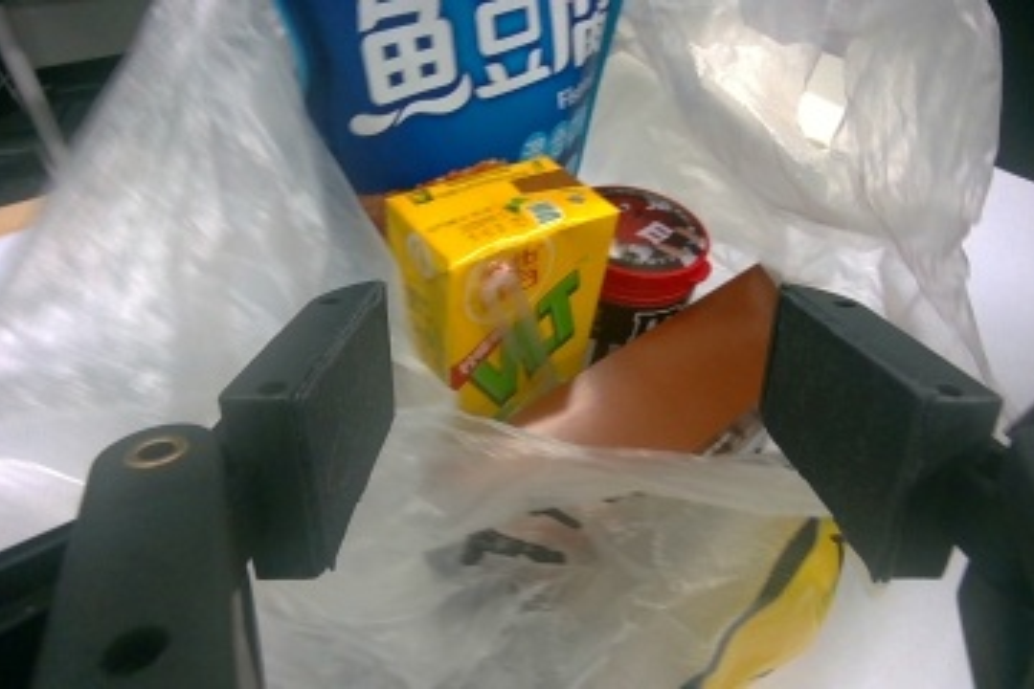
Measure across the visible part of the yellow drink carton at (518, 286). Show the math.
Real size ≈ 6.9 cm
Endpoints: (411, 315), (605, 264)
Apparent size = √((605 - 411)² + (315 - 264)²) = 201 px
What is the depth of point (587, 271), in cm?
21.6
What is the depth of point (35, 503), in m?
0.220
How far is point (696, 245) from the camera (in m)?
0.253
